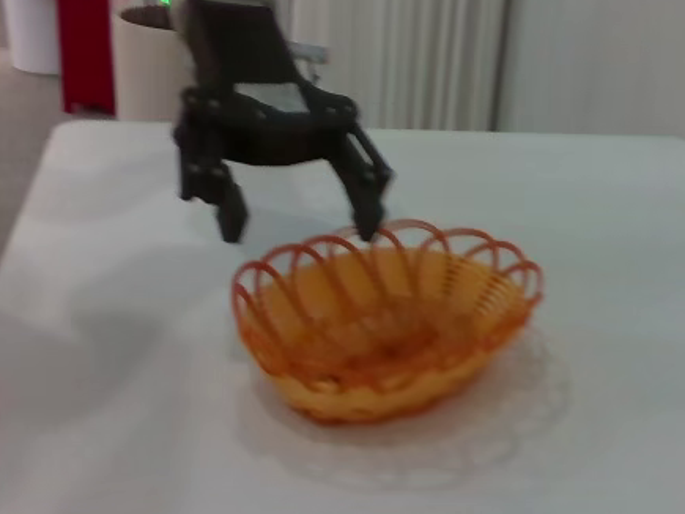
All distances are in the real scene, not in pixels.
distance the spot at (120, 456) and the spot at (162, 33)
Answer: 198.8 cm
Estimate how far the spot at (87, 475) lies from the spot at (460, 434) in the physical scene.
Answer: 16.5 cm
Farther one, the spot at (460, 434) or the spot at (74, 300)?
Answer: The spot at (74, 300)
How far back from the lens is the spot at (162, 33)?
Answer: 227.7 cm
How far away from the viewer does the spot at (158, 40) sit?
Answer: 228.6 cm
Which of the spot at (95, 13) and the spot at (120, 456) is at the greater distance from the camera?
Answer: The spot at (95, 13)
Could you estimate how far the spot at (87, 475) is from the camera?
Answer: 40.2 cm
